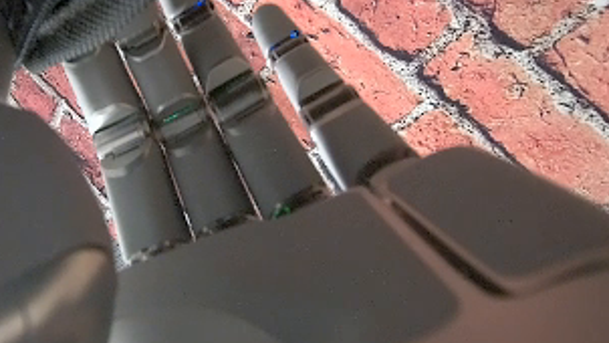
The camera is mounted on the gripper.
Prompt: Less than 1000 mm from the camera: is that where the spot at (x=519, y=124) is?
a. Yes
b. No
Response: a.

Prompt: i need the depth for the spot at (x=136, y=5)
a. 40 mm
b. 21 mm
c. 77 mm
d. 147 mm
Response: c.

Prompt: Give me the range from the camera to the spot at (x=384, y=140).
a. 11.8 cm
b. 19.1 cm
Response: a.

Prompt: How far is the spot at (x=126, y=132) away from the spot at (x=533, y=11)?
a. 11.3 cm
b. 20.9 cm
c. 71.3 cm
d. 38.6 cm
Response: d.

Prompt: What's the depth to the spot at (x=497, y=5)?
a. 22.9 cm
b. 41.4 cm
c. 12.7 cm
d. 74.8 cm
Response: b.

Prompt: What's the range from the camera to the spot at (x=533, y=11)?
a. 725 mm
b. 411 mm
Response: b.

